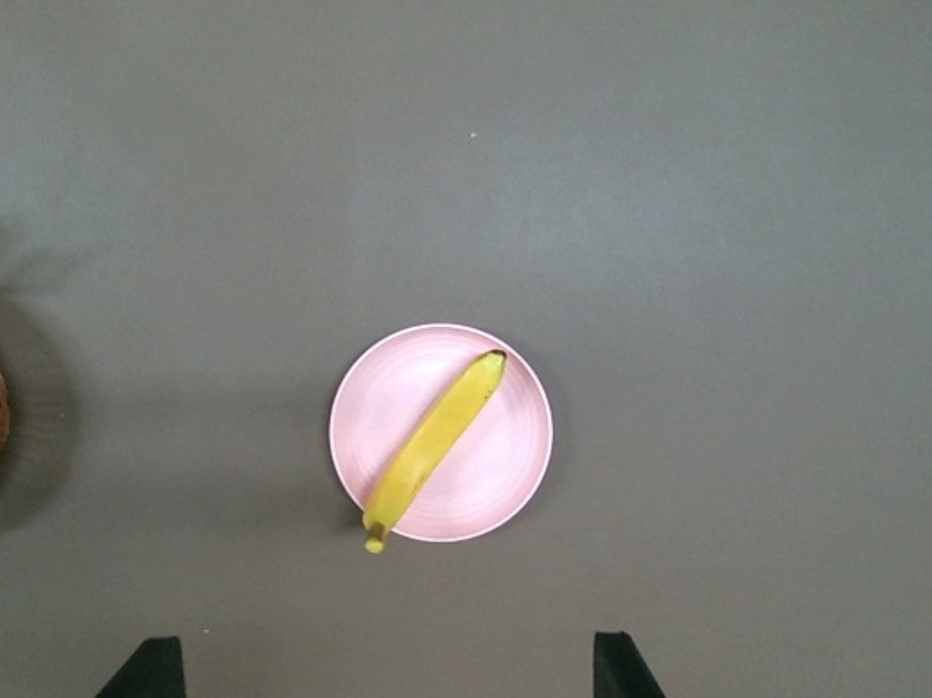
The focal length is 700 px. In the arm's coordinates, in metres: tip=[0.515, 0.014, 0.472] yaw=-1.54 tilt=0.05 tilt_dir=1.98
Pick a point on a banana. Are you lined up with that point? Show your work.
Banana: at (453, 413)
Going straight down, the gripper lands at: (440, 391)
Gap right in the image ~ 0.013 m
Gap up in the image ~ -0.015 m
Image right, in the arm's axes = (cos(yaw), sin(yaw)) = (cos(-1.54), sin(-1.54)) = (0.031, -1.000)
Image up, in the arm's axes = (-sin(yaw), cos(yaw)) = (1.000, 0.031)
Move = gap right * image right + gap up * image up = 0.013 * (0.031, -1.000) + (-0.015) * (1.000, 0.031) = (-0.015, -0.013) m
Goal = tip + move = (0.515, 0.014) + (-0.015, -0.013) = (0.500, 0.001) m
Distance to move = sqrt((-0.015)**2 + (-0.013)**2) = 0.01985 m
Lined up (within 0.02 m)? 0.01985 < 0.02, so yes
